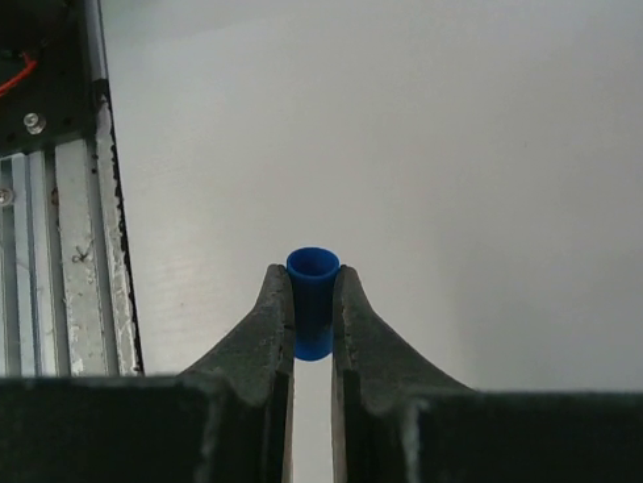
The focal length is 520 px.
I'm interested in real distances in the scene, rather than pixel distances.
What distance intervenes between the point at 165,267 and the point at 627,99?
0.992 feet

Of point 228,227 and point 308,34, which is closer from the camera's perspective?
point 228,227

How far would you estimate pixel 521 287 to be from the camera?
287mm

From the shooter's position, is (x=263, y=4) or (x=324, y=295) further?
(x=263, y=4)

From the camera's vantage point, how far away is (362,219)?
0.31m

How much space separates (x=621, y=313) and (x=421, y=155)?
142mm

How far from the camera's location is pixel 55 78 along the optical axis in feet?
1.14

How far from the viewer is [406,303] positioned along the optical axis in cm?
29.2

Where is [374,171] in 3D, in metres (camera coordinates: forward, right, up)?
(0.315, 0.032, 0.043)

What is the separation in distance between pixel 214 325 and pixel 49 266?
0.380 ft

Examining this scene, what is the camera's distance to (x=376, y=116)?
1.066 ft

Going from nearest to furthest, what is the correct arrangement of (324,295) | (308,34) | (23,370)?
(324,295)
(23,370)
(308,34)

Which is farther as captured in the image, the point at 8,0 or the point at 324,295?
the point at 8,0

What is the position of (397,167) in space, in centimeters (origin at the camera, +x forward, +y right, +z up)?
(31.4, 4.7, 4.5)

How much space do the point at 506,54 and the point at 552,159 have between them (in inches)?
3.06

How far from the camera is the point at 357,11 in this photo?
1.142 ft

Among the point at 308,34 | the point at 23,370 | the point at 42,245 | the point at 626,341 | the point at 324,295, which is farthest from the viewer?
the point at 308,34

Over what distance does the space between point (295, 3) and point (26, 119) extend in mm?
198

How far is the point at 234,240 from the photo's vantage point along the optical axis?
314 millimetres

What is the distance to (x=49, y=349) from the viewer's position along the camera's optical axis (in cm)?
30.7

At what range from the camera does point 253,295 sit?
303 millimetres

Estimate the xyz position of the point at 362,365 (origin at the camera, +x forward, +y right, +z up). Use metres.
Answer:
(0.084, 0.007, -0.020)

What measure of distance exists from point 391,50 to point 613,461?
33.7 centimetres
